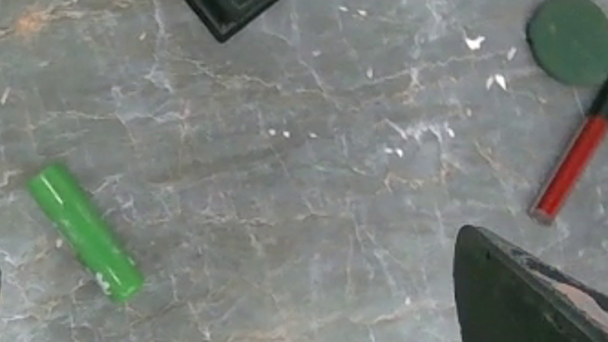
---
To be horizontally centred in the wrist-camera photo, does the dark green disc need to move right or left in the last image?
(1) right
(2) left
2
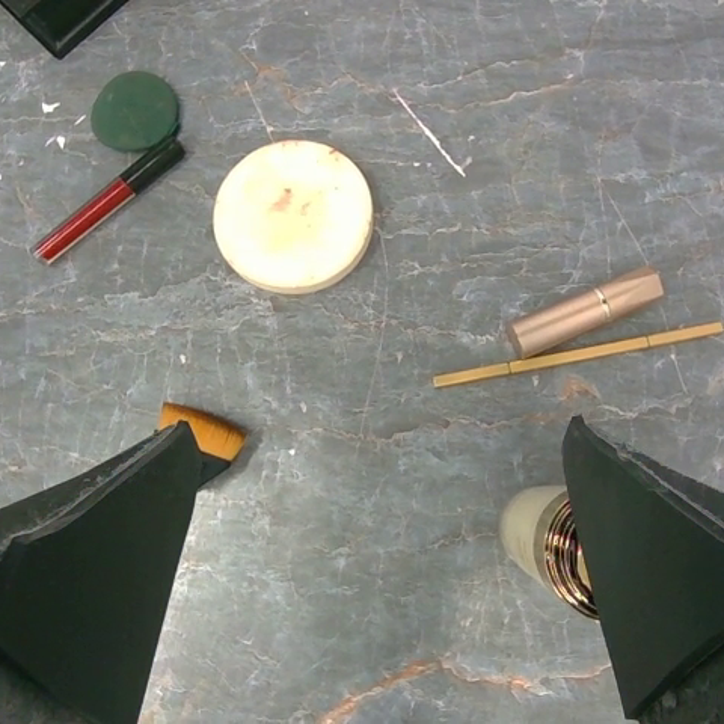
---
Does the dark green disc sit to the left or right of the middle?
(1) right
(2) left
2
